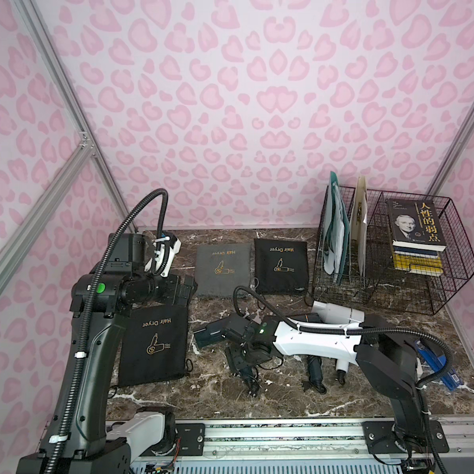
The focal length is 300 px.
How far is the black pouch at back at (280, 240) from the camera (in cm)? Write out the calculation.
True size ≈ 21.1 cm
Opposite edges: (253, 238), (306, 241)
Size in pixels = √((306 - 253)² + (241 - 238)²) = 53 px
Distance = focal length × true size / size in pixels = 300 × 21.1 / 53 = 119.4 cm
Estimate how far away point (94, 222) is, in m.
1.021
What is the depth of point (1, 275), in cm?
61.1
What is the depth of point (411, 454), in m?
0.673
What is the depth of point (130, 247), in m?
0.511
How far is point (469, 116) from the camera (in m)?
0.906
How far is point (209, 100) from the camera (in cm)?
89.2
